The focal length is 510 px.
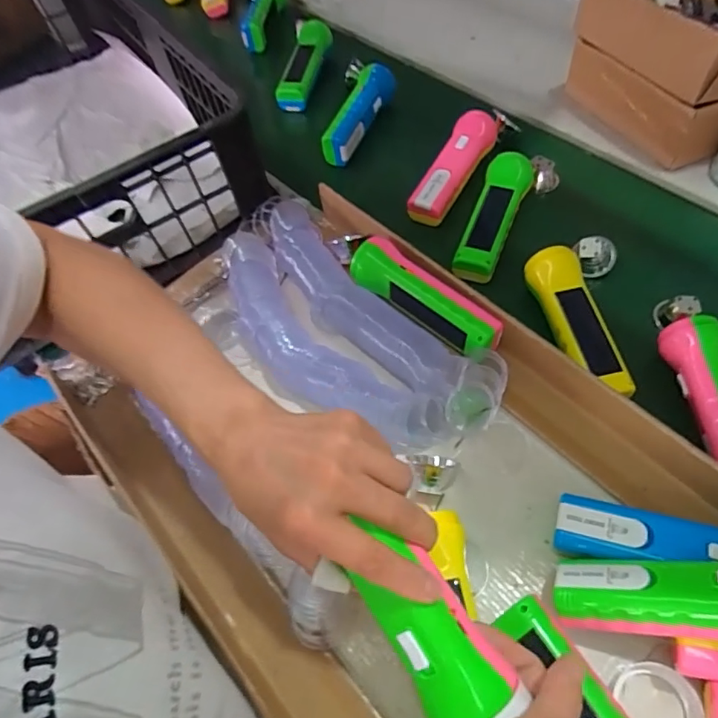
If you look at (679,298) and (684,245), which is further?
(684,245)

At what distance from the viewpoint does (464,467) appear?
421 mm

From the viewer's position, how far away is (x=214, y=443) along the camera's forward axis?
29.2 cm

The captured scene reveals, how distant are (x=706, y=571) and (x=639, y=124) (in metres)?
0.546

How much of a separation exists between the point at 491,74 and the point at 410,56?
0.143m

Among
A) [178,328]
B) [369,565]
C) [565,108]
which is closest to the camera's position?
[369,565]

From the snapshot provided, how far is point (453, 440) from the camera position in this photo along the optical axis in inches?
16.92

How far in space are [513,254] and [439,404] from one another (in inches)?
12.14

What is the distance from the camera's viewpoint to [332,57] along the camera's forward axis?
2.820ft

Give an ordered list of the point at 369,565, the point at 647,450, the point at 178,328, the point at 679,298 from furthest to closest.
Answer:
the point at 679,298
the point at 647,450
the point at 178,328
the point at 369,565

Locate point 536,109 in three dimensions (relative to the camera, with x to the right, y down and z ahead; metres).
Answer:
(0.240, -0.334, 0.688)

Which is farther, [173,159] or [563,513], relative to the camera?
[173,159]

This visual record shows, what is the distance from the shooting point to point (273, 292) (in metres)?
0.513

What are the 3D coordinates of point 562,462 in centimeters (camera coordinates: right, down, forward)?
(16.7, 8.5, 40.3)

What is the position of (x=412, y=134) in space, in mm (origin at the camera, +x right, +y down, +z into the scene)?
(76, -311, 721)

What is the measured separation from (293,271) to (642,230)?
390mm

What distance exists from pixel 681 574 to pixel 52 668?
1.093 feet

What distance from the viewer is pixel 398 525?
26.4cm

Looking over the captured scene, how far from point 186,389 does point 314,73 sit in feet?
2.110

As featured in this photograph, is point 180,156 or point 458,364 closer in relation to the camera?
point 458,364

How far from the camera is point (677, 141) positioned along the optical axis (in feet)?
1.879

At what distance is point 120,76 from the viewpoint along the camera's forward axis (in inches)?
33.28

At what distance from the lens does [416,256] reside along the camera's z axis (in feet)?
1.614
